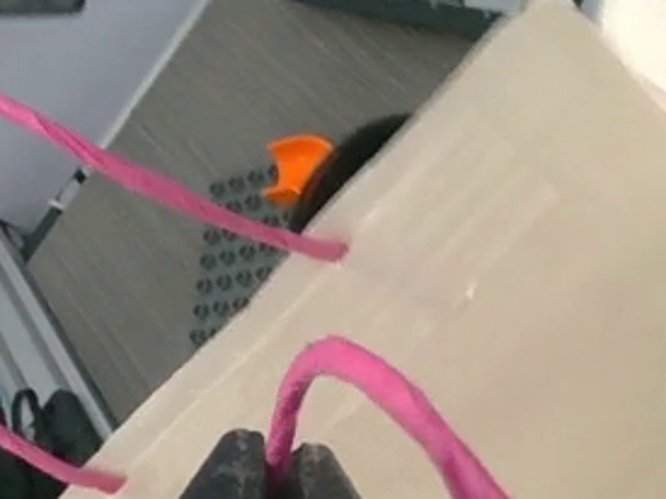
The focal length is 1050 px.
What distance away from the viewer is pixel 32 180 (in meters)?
0.835

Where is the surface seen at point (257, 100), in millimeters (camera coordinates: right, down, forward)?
(-49, -94, 676)

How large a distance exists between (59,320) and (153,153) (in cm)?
13.5

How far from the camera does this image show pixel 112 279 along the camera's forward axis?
70.9 cm

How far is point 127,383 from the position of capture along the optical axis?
66.0cm

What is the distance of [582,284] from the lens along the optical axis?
219 millimetres

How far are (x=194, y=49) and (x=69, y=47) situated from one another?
11.7cm

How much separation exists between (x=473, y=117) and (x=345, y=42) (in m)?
0.446

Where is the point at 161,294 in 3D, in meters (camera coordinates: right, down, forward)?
(-0.111, 0.029, 0.670)

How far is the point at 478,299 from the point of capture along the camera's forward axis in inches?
8.49

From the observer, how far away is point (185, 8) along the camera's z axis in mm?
792

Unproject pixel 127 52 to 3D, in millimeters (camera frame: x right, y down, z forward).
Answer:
(-157, -148, 802)

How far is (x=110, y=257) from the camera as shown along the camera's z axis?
72.1 centimetres

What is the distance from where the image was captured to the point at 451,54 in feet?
1.919

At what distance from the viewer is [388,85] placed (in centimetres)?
60.5

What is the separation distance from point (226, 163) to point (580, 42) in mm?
482
